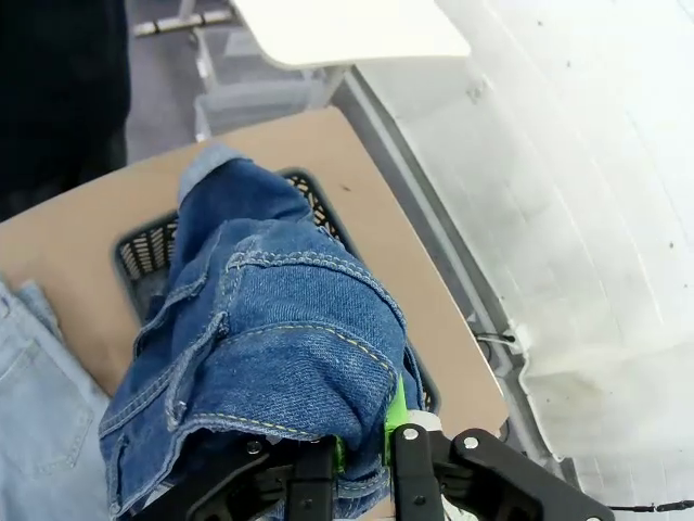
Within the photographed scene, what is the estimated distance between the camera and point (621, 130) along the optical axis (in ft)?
3.417

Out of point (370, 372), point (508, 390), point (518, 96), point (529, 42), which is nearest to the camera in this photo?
point (370, 372)

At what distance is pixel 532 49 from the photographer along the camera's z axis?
3.829 ft

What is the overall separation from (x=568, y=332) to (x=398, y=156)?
113.4cm

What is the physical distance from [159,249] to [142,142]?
47.80 inches

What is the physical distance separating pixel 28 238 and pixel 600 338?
1.787m

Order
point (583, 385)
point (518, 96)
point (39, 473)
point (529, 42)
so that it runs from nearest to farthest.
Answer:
1. point (39, 473)
2. point (529, 42)
3. point (518, 96)
4. point (583, 385)

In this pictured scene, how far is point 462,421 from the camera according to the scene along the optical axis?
54.7cm

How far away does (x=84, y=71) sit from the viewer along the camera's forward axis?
372 mm

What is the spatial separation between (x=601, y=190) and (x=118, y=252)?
143.5 centimetres

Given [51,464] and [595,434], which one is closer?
[51,464]

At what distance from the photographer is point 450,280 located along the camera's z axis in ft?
5.864

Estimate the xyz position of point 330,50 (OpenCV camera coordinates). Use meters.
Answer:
(-0.030, -0.395, 0.670)

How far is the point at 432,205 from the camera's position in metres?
1.836

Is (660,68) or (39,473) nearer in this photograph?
(39,473)

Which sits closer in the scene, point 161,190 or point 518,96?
point 161,190

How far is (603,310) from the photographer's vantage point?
4.372 ft

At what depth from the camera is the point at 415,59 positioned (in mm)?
792

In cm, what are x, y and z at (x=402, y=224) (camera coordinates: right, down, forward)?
(8.7, -5.7, 60.3)

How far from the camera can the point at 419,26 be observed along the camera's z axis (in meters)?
0.836

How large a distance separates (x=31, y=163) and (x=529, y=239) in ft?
5.345

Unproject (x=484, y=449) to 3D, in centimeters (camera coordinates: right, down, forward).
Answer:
(3.7, 5.0, 9.2)

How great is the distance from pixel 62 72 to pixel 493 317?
1.847 meters
